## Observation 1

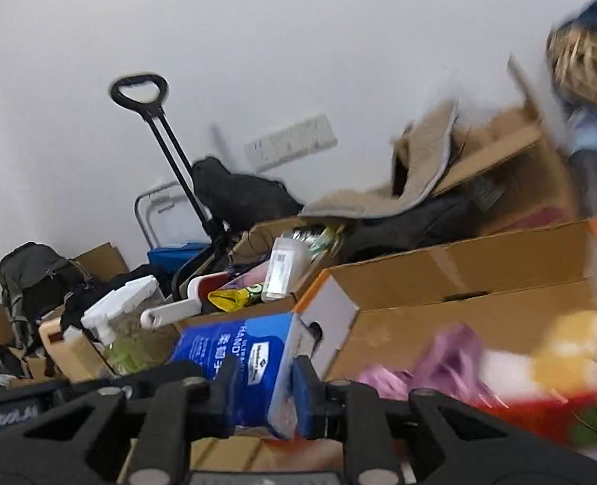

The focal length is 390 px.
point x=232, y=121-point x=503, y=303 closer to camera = point x=503, y=303
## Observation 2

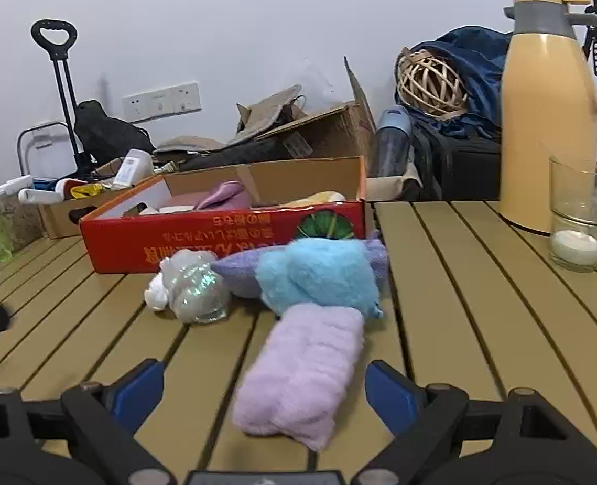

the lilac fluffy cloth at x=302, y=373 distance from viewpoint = 19.9 cm
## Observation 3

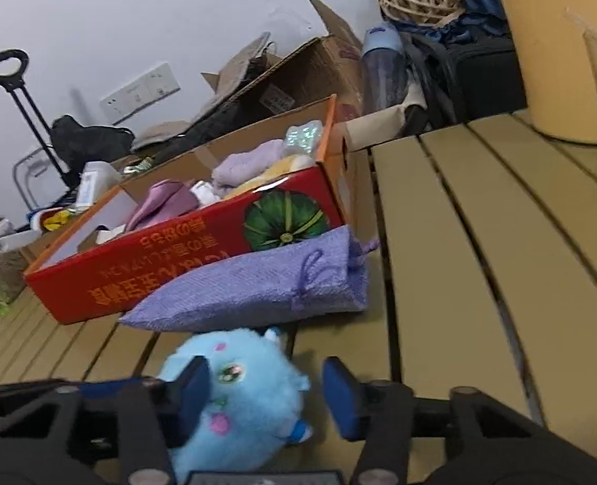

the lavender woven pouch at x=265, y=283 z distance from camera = 19.6 cm
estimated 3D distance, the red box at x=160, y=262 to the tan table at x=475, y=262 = 22.3 cm
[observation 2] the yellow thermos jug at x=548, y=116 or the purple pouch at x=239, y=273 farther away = the yellow thermos jug
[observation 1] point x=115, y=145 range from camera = 122.5 cm
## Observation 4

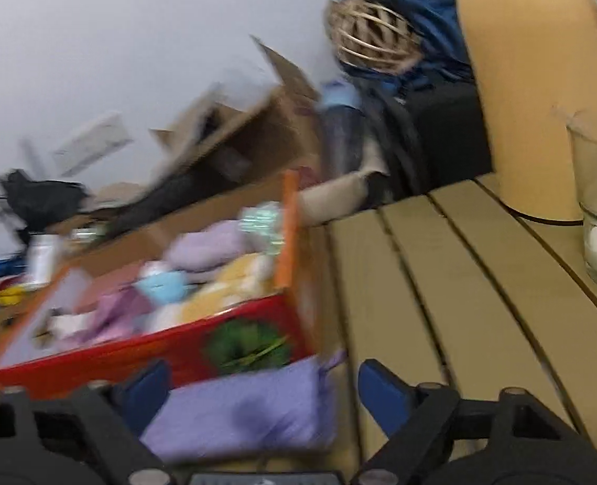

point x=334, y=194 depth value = 46.8 cm
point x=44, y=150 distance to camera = 94.5 cm
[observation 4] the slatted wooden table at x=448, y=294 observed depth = 26.8 cm
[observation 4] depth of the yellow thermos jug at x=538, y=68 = 22.8 cm
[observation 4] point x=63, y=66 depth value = 84.1 cm
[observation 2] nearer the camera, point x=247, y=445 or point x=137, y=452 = point x=137, y=452
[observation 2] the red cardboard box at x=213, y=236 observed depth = 38.5 cm
